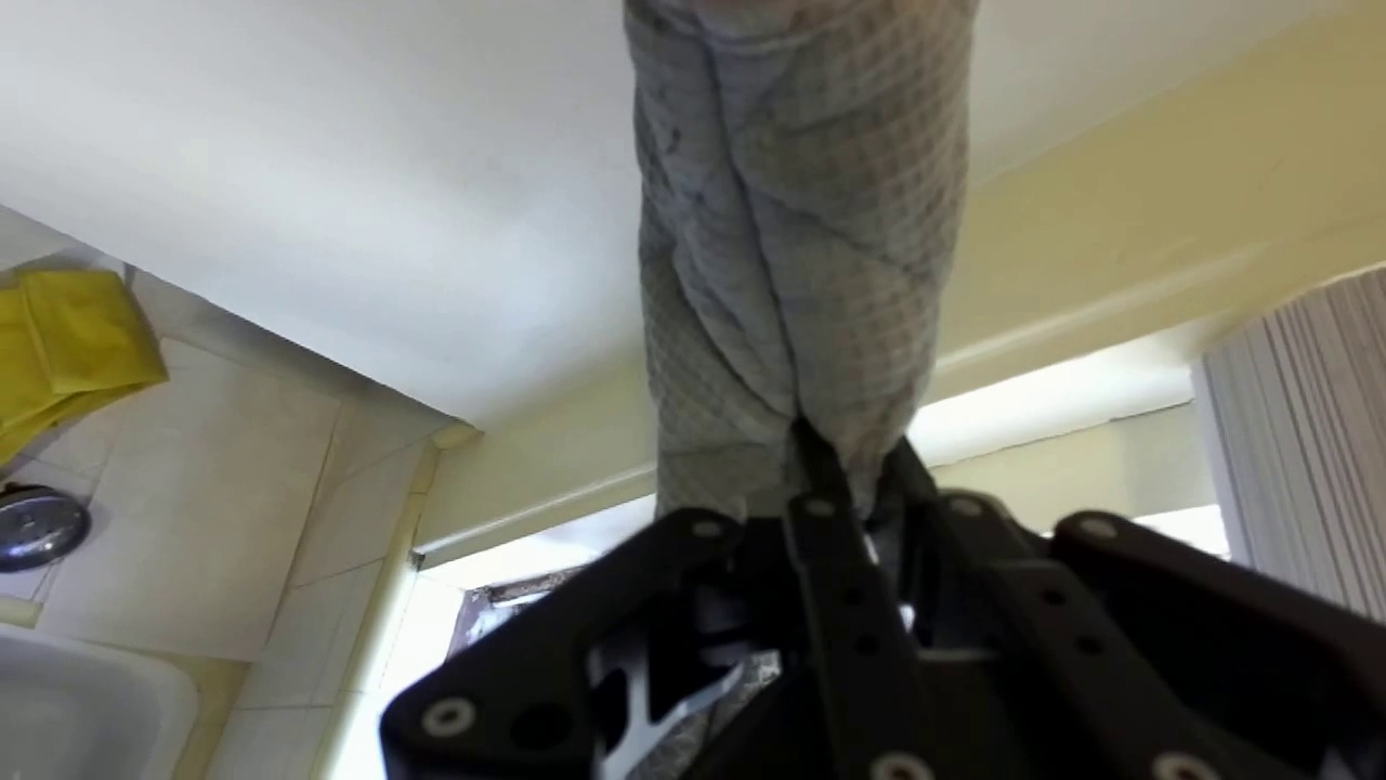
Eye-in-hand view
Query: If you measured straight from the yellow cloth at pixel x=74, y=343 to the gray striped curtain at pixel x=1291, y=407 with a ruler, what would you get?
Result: Around 85.3 centimeters.
